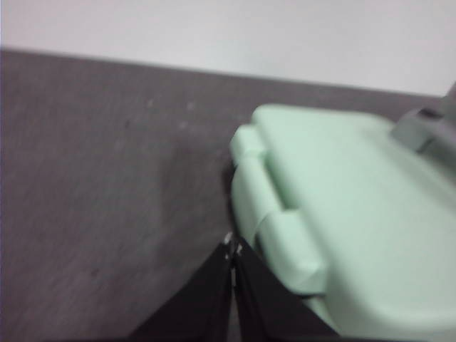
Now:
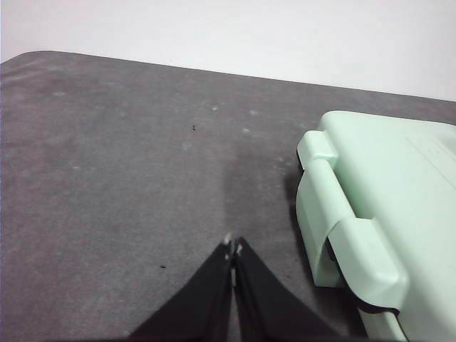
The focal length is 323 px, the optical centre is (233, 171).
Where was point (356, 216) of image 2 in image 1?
[284, 209]
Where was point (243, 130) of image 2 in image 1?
[180, 124]
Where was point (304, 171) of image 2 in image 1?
[236, 167]
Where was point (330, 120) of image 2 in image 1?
[260, 115]
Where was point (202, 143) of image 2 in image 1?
[137, 140]
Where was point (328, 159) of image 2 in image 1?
[259, 155]
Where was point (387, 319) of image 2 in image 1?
[314, 303]
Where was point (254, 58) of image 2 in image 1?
[189, 49]
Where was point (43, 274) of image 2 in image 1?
out of view
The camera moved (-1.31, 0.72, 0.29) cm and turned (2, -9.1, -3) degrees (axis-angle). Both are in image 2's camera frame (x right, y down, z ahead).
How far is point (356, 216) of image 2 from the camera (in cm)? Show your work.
Same point in image 1: (284, 209)
Lens distortion: small
Without the rotation = (284, 209) rotated by (-2, 9.1, 3) degrees = (336, 226)
Parallax in x = 336 - 356 = -20 px
Pixels from centre = 336 - 233 = 103 px
Depth = (focal length * move right - pixels from centre * move ahead) / parallax = (323 * (-1.31) - 103 * 0.29) / (-20) = (-423.13 - 29.87) / (-20) = -453 / (-20) = 22.6 cm
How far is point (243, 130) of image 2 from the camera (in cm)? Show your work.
Same point in image 1: (180, 124)
Lens distortion: small
Without the rotation = (180, 124) rotated by (-2, 9.1, 3) degrees = (234, 135)
Parallax in x = 234 - 243 = -9 px, too small to triangulate
Depth: about 46.8 cm
